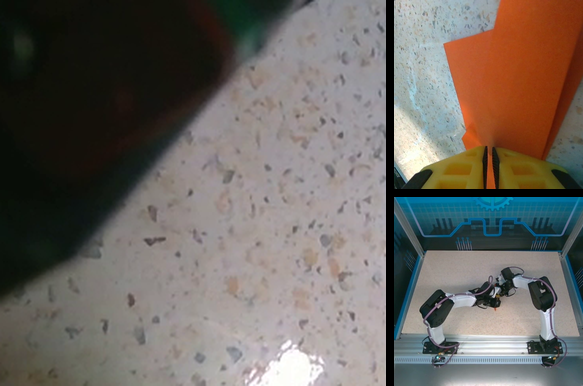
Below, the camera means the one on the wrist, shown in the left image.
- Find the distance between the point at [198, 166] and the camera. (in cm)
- That's 12.5 cm.
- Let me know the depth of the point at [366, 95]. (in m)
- 0.145 m from the camera.
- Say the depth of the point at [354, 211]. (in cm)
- Estimated at 14.1 cm.
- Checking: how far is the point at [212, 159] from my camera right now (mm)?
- Estimated at 126 mm.
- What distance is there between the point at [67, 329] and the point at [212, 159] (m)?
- 0.044 m
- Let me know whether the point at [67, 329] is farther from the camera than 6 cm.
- Yes.
